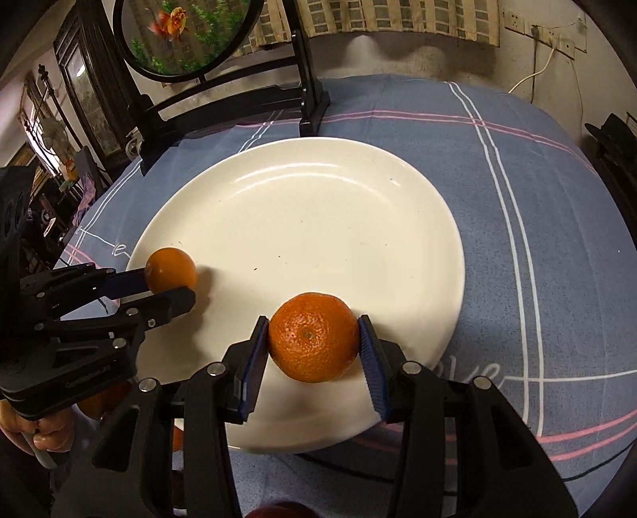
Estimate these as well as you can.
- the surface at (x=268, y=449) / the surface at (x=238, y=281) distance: 12 cm
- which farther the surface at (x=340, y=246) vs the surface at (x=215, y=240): The surface at (x=215, y=240)
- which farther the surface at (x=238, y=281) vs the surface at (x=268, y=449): The surface at (x=238, y=281)
